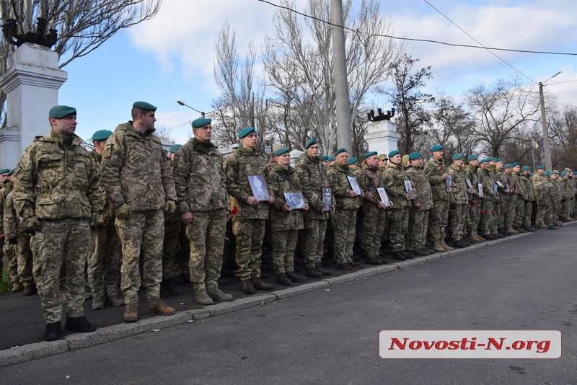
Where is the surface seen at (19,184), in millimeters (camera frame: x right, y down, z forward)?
(-2696, -83, 4414)

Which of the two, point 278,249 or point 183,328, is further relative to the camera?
point 278,249

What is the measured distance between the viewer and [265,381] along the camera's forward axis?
3.32 metres

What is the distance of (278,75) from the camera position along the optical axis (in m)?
30.6

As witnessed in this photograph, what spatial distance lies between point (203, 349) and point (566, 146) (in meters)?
58.8

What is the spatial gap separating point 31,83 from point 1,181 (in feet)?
10.1

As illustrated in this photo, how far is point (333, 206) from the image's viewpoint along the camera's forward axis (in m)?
7.79

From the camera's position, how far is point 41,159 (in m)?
4.47

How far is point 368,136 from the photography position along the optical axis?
1680cm

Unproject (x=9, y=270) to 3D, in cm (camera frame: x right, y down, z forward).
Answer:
(-484, 136, 766)

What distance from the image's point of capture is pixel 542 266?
25.6 ft

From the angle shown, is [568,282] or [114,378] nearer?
[114,378]

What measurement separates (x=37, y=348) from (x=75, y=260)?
2.92 ft

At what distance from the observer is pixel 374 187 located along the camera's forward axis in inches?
349

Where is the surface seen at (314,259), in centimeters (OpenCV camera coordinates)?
(45, 114, 748)

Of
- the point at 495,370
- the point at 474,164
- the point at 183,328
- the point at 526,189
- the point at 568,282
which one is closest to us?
the point at 495,370

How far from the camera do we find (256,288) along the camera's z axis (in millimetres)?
6582

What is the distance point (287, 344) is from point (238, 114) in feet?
91.5

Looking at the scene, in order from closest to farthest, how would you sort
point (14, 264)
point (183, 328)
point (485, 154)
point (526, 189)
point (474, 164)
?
point (183, 328)
point (14, 264)
point (474, 164)
point (526, 189)
point (485, 154)

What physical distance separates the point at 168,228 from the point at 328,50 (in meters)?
23.8

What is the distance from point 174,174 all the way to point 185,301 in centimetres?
170

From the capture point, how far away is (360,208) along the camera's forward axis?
9336 mm

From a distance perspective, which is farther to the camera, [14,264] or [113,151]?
[14,264]
